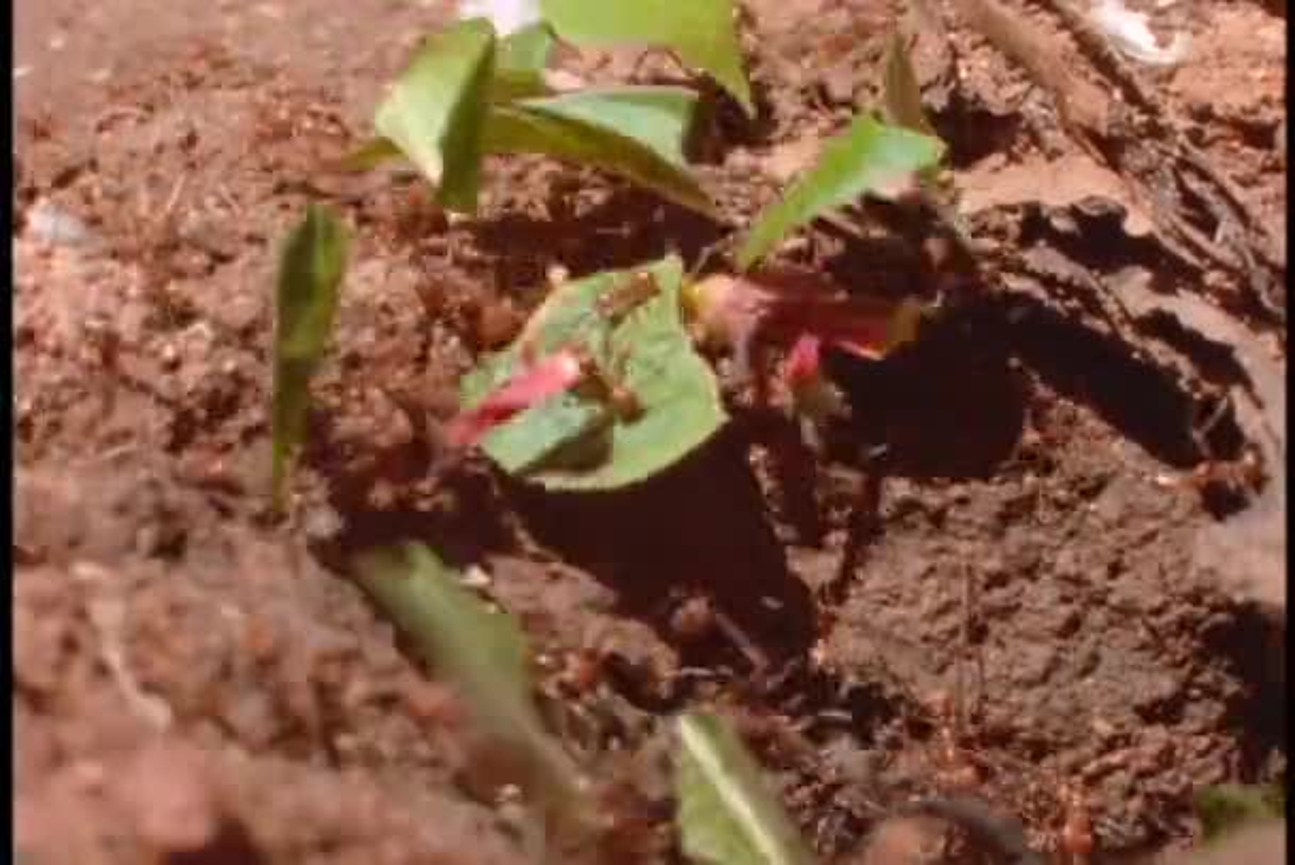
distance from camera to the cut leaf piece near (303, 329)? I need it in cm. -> 18.1 centimeters
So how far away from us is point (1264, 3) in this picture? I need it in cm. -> 21.1 centimeters
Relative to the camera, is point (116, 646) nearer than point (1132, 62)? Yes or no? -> yes
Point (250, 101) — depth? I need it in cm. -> 19.7 centimeters
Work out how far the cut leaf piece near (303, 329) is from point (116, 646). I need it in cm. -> 2.6 centimeters
